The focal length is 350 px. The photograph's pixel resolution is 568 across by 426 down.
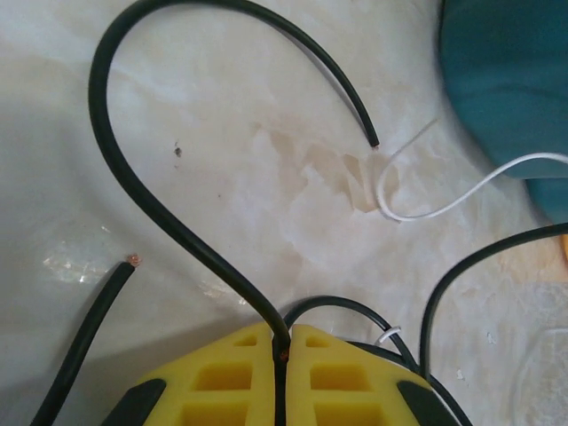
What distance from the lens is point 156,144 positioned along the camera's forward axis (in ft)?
0.273

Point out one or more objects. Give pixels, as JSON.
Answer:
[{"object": "black cable", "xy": [133, 191]}]

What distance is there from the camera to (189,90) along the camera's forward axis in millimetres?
90

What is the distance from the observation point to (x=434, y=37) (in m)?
0.191

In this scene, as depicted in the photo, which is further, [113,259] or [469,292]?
[469,292]

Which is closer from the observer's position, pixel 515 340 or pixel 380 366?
pixel 380 366

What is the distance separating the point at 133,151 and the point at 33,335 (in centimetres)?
4.2

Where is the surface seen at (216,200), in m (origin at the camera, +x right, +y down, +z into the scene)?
(-0.016, -0.004, 0.094)

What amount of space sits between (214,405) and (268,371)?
0.013 meters

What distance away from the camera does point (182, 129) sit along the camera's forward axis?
0.288 feet

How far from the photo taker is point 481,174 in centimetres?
23.0

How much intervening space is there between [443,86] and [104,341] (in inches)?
8.04

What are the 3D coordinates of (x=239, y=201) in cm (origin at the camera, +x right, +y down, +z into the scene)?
(-1.1, -0.4, 9.8)

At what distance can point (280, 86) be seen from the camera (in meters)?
0.111

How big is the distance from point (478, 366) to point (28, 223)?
0.243 metres

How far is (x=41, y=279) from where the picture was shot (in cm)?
6.7

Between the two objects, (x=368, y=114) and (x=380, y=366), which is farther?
(x=368, y=114)

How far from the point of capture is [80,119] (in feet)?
0.238
